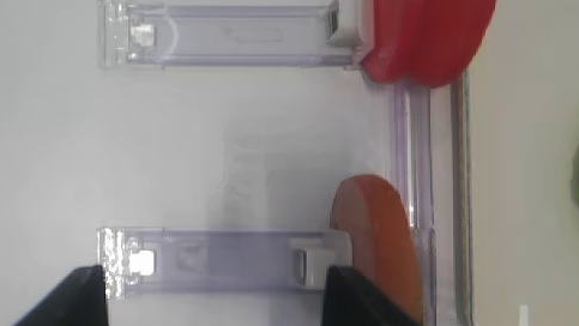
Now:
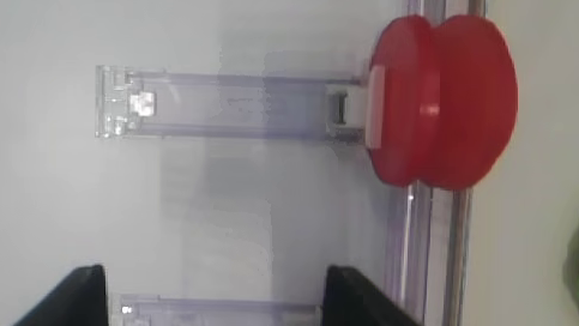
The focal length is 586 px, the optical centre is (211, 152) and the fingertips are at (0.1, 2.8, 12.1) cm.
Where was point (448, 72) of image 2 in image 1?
out of view
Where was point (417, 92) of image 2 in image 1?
out of view
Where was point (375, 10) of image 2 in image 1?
out of view
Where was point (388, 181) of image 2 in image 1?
[382, 80]
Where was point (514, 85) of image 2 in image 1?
out of view
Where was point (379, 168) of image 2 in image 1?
[373, 71]
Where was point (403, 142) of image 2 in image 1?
[393, 31]
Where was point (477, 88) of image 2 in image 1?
out of view
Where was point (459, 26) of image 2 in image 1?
out of view
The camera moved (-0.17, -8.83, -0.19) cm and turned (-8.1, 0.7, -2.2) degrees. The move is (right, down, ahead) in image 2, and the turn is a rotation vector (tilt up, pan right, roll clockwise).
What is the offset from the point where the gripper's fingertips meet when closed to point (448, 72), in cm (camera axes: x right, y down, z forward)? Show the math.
In image 1: out of view, so can't triangulate
Depth by eye ≈ 27.3 cm
Right of the camera = (x − centre x) × depth ÷ focal length = (448 − 211) × 27.3 ÷ 586 = 11.0 cm
Down from the camera = (y − centre y) × depth ÷ focal length = (72 − 152) × 27.3 ÷ 586 = -3.7 cm
From the fingertips = (right, down, depth) − fingertips = (11.0, -3.7, 27.3) − (0.1, 2.8, 12.1) = (10.9, -6.5, 15.2) cm
Between the fingers? no
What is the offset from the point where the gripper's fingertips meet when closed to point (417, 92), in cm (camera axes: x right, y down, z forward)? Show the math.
In image 1: out of view, so can't triangulate
Depth by eye ≈ 24.8 cm
Right of the camera = (x − centre x) × depth ÷ focal length = (417 − 211) × 24.8 ÷ 586 = 8.7 cm
Down from the camera = (y − centre y) × depth ÷ focal length = (92 − 152) × 24.8 ÷ 586 = -2.5 cm
From the fingertips = (right, down, depth) − fingertips = (8.7, -2.5, 24.8) − (0.1, 2.8, 12.1) = (8.6, -5.3, 12.7) cm
Between the fingers? no
